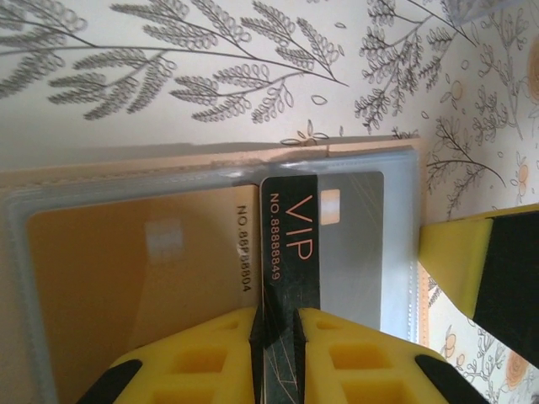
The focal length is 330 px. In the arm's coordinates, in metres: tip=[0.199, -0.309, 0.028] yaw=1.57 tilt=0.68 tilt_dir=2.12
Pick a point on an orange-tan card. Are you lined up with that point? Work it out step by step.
Orange-tan card: at (126, 286)
Going straight down, the gripper lands at: (273, 319)
Error right in the image ~ -0.038 m
Error up in the image ~ 0.017 m
Image right, in the arm's axes = (cos(yaw), sin(yaw)) = (cos(1.57), sin(1.57)) = (0.001, 1.000)
Image up, in the arm's axes = (-sin(yaw), cos(yaw)) = (-1.000, 0.001)
Move = error right * image right + error up * image up = -0.038 * (0.001, 1.000) + 0.017 * (-1.000, 0.001) = (-0.017, -0.038) m
Goal = tip + move = (0.199, -0.309) + (-0.017, -0.038) = (0.182, -0.347) m
Distance to move = sqrt((-0.017)**2 + (-0.038)**2) = 0.042 m
Lined up (within 0.02 m)? 0.042 >= 0.02, so no
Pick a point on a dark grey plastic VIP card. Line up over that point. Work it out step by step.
Dark grey plastic VIP card: at (290, 236)
Going straight down, the gripper lands at: (273, 319)
Error right in the image ~ 0.007 m
Error up in the image ~ 0.024 m
Image right, in the arm's axes = (cos(yaw), sin(yaw)) = (cos(1.57), sin(1.57)) = (0.001, 1.000)
Image up, in the arm's axes = (-sin(yaw), cos(yaw)) = (-1.000, 0.001)
Move = error right * image right + error up * image up = 0.007 * (0.001, 1.000) + 0.024 * (-1.000, 0.001) = (-0.024, 0.007) m
Goal = tip + move = (0.199, -0.309) + (-0.024, 0.007) = (0.175, -0.302) m
Distance to move = sqrt((-0.024)**2 + 0.007**2) = 0.025 m
Lined up already (within 0.02 m)? 0.025 >= 0.02, so no
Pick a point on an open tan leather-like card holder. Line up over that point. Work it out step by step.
Open tan leather-like card holder: at (210, 158)
Going straight down, the gripper lands at: (273, 319)
Error right in the image ~ -0.013 m
Error up in the image ~ 0.047 m
Image right, in the arm's axes = (cos(yaw), sin(yaw)) = (cos(1.57), sin(1.57)) = (0.001, 1.000)
Image up, in the arm's axes = (-sin(yaw), cos(yaw)) = (-1.000, 0.001)
Move = error right * image right + error up * image up = -0.013 * (0.001, 1.000) + 0.047 * (-1.000, 0.001) = (-0.047, -0.013) m
Goal = tip + move = (0.199, -0.309) + (-0.047, -0.013) = (0.152, -0.322) m
Distance to move = sqrt((-0.047)**2 + (-0.013)**2) = 0.049 m
Lined up already (within 0.02 m)? 0.049 >= 0.02, so no
